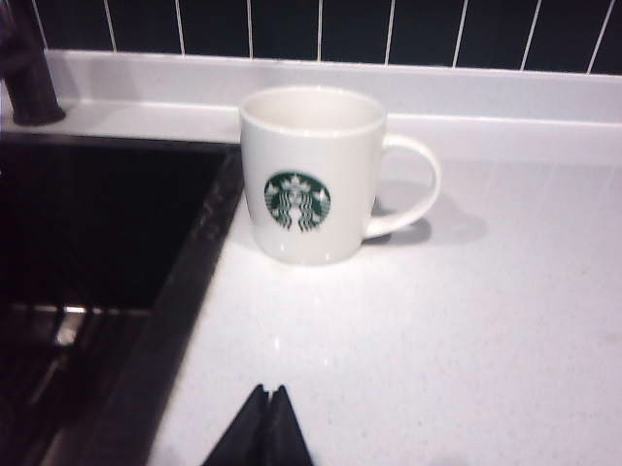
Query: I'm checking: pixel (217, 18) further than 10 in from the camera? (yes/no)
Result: yes
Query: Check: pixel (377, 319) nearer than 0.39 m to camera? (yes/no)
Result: yes
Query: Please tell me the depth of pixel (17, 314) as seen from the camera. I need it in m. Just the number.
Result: 0.487
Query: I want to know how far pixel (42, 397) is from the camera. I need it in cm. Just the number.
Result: 40.7
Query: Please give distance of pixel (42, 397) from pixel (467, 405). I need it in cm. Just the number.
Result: 38.9
